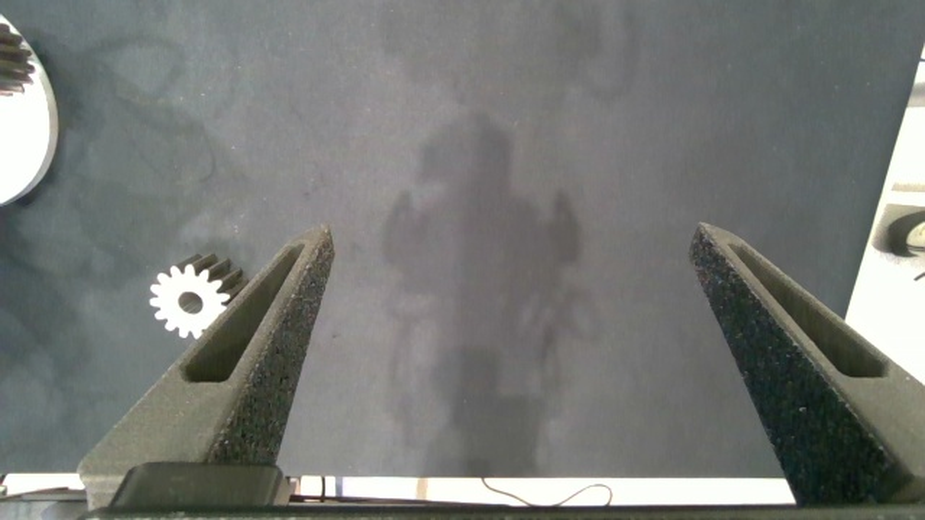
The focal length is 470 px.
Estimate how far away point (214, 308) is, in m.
0.298
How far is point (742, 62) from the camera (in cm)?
29.9
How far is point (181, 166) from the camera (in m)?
0.304
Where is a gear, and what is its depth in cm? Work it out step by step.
Location: (194, 291)
Endpoints: (164, 320), (220, 261)
Span in the image = sqrt((220 - 164)^2 + (320 - 261)^2) = 81 px
Physical span: about 5.1 cm
Distance = focal length * physical span / span in the image = 470 * 5.1 / 81 = 29.6 cm
